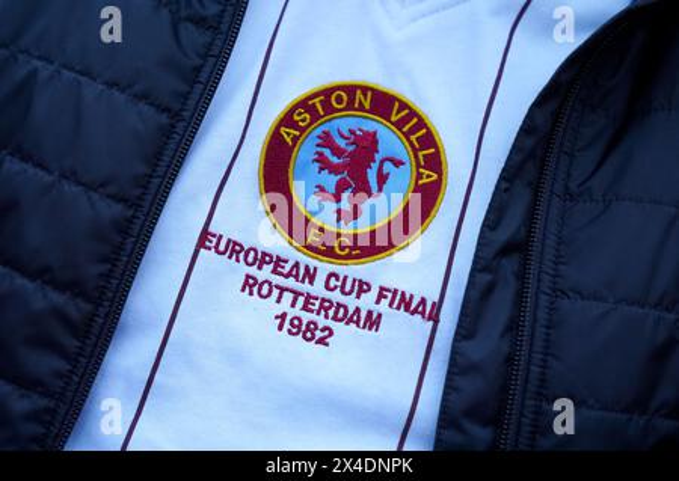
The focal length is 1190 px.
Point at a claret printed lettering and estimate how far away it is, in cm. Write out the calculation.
Pixel: (316, 294)
Edges: (201, 246), (433, 321)
Size in the image = √((433 - 201)² + (321 - 246)²) = 244 px
Physical size ≈ 9.7 cm
Depth = focal length · physical size / size in the image = 1190 · 9.7 / 244 = 47.3 cm
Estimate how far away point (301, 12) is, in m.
0.495
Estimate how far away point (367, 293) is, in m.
0.477
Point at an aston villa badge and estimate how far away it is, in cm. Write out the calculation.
Pixel: (352, 172)
Edges: (260, 187), (444, 159)
Size in the image = √((444 - 260)² + (187 - 159)²) = 186 px
Physical size ≈ 7.6 cm
Depth = focal length · physical size / size in the image = 1190 · 7.6 / 186 = 48.6 cm
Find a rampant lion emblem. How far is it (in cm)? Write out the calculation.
Pixel: (352, 169)
Edges: (347, 223), (353, 130)
Size in the image = √((353 - 347)² + (223 - 130)²) = 93 px
Physical size ≈ 3.8 cm
Depth = focal length · physical size / size in the image = 1190 · 3.8 / 93 = 48.6 cm
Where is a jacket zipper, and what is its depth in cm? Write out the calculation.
Pixel: (533, 260)
Edges: (500, 447), (620, 24)
Size in the image = √((620 - 500)² + (447 - 24)²) = 440 px
Physical size ≈ 17.2 cm
Depth = focal length · physical size / size in the image = 1190 · 17.2 / 440 = 46.5 cm
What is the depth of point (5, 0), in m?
0.471
